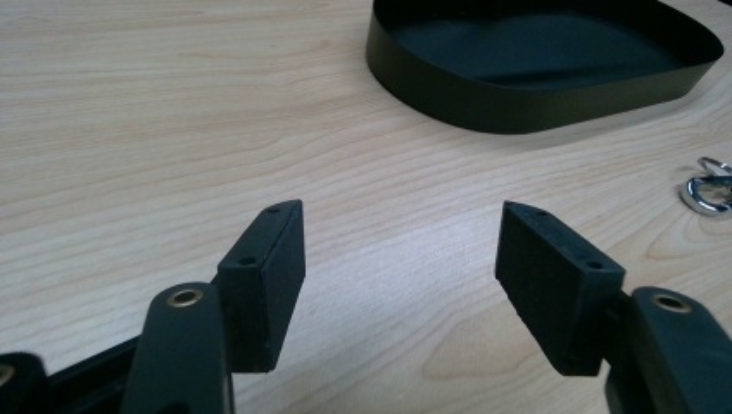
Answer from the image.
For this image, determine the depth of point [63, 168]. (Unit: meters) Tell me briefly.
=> The range from the camera to point [63, 168] is 0.163 meters.
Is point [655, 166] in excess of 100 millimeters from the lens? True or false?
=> true
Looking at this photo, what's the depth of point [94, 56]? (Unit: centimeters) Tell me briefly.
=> Point [94, 56] is at a depth of 21.9 centimeters.
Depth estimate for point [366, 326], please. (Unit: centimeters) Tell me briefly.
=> The distance from the camera to point [366, 326] is 13.6 centimeters.
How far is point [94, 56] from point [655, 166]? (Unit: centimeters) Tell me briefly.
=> The actual distance between point [94, 56] and point [655, 166] is close to 34.2 centimeters.
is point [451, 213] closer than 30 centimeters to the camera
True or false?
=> true
